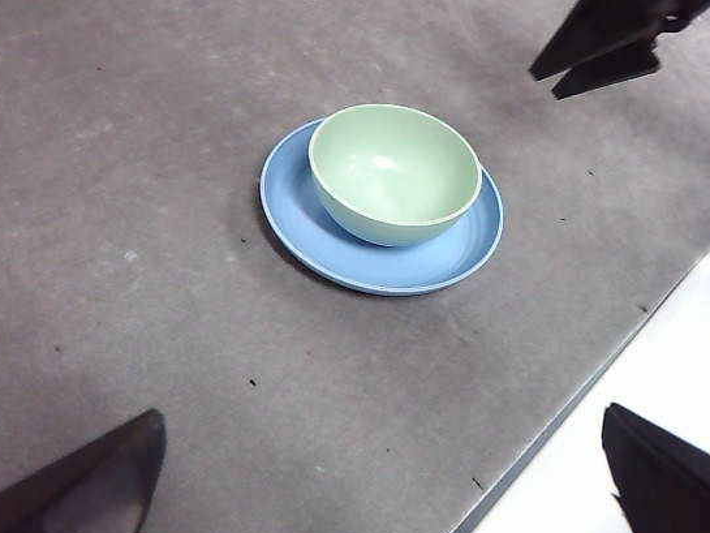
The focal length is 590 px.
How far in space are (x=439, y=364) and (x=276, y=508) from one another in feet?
0.48

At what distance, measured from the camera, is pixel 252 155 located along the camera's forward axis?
0.52 metres

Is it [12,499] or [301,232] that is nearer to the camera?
[12,499]

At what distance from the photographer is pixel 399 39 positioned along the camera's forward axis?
0.67m

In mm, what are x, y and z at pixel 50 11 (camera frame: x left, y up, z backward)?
(299, 251, -606)

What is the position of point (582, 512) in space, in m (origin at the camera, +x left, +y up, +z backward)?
(-0.146, -0.158, -0.369)

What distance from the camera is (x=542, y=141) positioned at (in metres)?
0.59

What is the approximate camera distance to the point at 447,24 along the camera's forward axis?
27.76 inches

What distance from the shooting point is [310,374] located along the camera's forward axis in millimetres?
399

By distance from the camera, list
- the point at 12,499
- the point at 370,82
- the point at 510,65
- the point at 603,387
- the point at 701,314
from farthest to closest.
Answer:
1. the point at 510,65
2. the point at 370,82
3. the point at 701,314
4. the point at 603,387
5. the point at 12,499

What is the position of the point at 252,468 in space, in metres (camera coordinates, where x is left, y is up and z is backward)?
(0.061, -0.121, -0.356)

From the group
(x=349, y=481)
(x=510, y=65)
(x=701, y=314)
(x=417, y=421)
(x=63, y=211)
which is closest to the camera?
(x=349, y=481)

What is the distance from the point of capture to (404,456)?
14.64 inches

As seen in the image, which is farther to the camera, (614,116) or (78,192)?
(614,116)

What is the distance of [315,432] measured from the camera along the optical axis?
14.76 inches

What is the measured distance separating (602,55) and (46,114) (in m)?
0.45

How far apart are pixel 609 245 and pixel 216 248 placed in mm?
336

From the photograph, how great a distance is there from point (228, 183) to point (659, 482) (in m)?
0.44

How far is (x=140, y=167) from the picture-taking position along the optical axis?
495 millimetres

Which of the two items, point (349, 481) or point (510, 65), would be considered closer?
point (349, 481)

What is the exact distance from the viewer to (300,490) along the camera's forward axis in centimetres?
35.1

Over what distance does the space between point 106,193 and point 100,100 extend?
0.11m

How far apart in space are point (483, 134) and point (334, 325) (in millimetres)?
279
